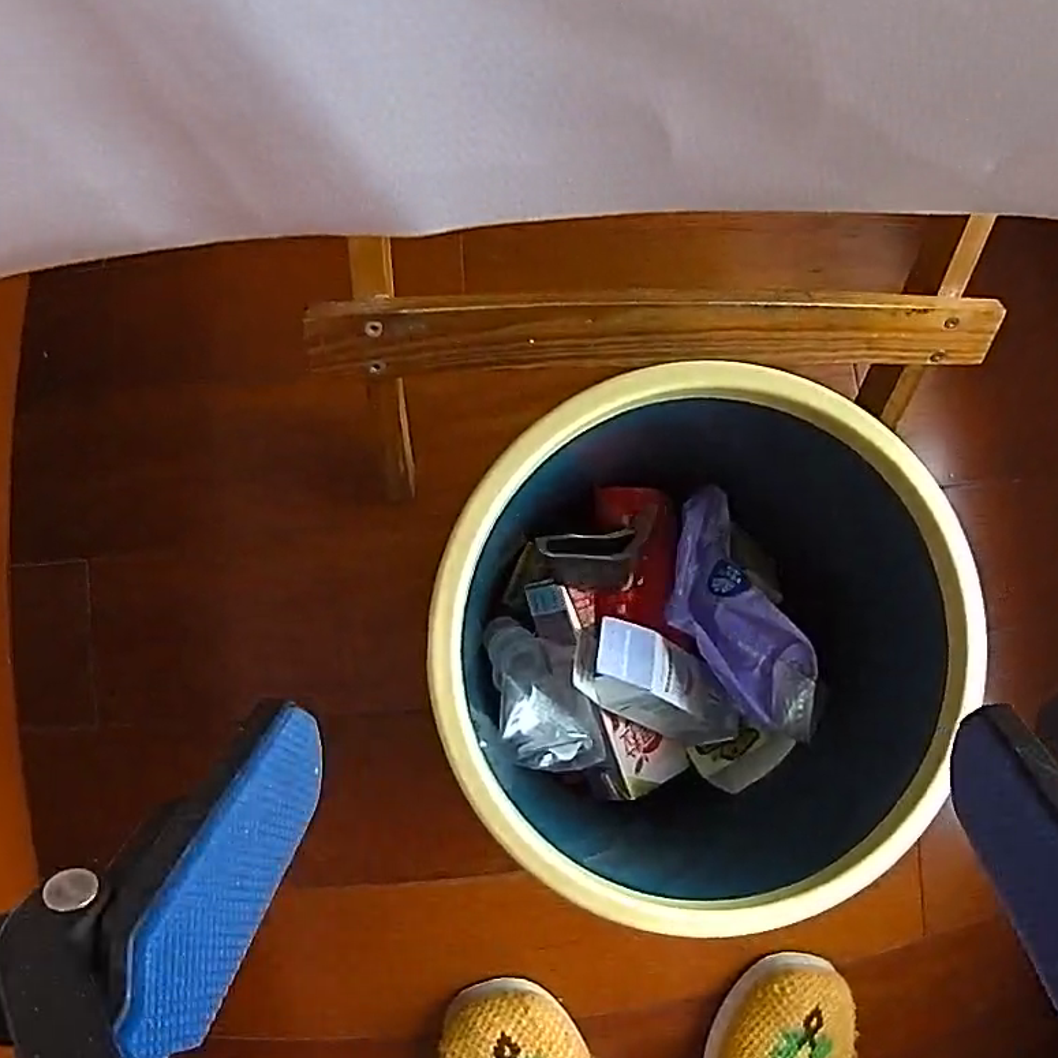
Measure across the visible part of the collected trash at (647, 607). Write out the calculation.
Real size ≈ 20.2 cm
Edges: (638, 488), (661, 785)
Size in pixels = √((661 − 638)² + (785 − 488)²) = 298 px
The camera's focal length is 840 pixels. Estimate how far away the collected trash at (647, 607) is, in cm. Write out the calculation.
Depth = focal length × real size / size in pixels = 840 × 20.2 / 298 = 56.9 cm
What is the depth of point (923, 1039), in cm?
62.5
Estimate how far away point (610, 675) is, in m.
0.517
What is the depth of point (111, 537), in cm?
61.7
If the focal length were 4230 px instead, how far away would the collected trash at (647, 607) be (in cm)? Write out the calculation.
Depth = focal length × real size / size in pixels = 4230 × 20.2 / 298 = 286.7 cm
